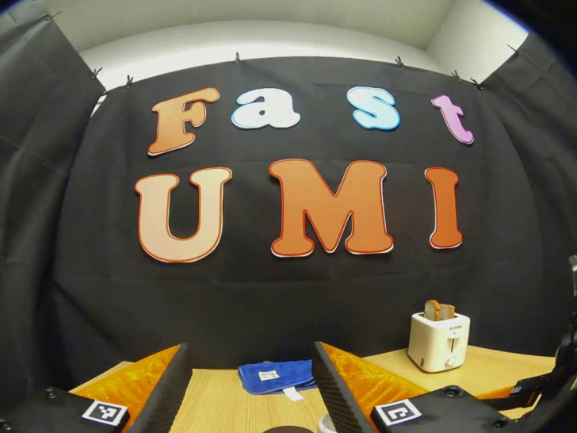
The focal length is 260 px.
The picture puts point <331, 190> at a depth of 72 centimeters.
Seen from the camera, point <102, 261> lies at a depth of 60 centimeters.
In terms of distance to the camera, between point <169, 182> and point <284, 362> the larger belongs to point <169, 182>.
From where the picture was taken, point <186, 300> is about 60 centimeters away.
The z-distance from the camera to point <231, 186> is 71 centimeters.
Along the camera's viewing axis, point <62, 136> is 66 centimeters out.
